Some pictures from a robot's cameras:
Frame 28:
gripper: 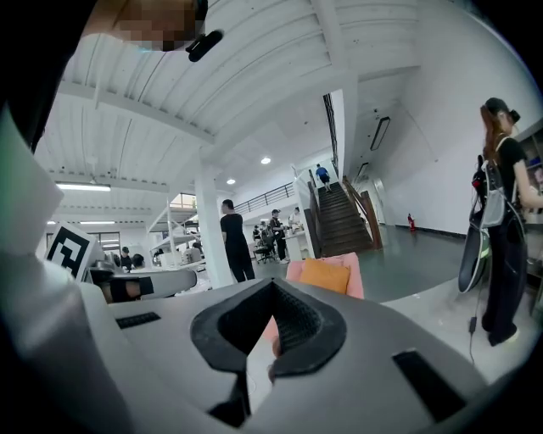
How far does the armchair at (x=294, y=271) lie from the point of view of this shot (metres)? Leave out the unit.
1.14
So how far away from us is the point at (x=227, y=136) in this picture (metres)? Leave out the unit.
1.62
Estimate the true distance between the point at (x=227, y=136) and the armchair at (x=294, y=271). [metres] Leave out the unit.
1.94
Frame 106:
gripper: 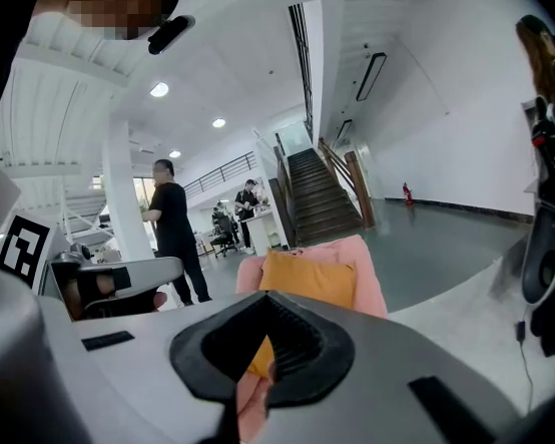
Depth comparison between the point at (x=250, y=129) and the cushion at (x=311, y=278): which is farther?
point at (x=250, y=129)
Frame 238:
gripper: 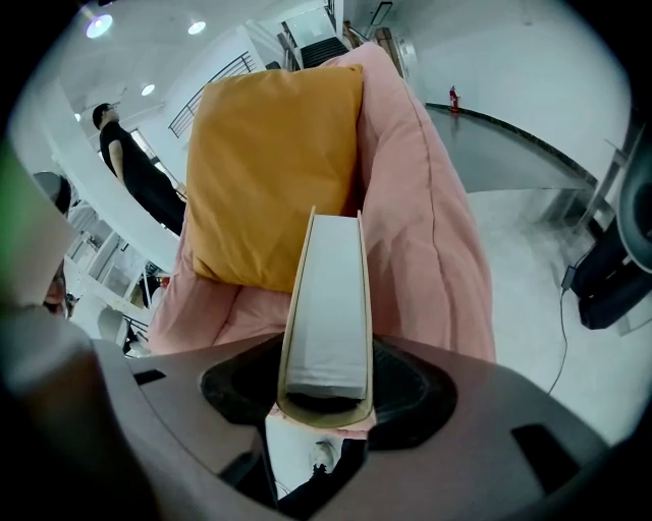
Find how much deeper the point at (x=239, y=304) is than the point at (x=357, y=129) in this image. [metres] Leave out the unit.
0.15
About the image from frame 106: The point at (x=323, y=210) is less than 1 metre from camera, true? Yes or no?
No
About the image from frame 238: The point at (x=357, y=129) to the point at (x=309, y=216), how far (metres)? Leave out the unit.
0.19
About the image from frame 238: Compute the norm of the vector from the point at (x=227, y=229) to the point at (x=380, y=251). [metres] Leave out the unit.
0.27
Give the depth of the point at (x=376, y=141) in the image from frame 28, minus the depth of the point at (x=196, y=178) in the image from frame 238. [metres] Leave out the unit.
1.92
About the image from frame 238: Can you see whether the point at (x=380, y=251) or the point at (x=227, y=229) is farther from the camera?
point at (x=227, y=229)
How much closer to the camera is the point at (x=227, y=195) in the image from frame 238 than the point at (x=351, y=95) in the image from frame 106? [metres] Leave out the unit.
2.26
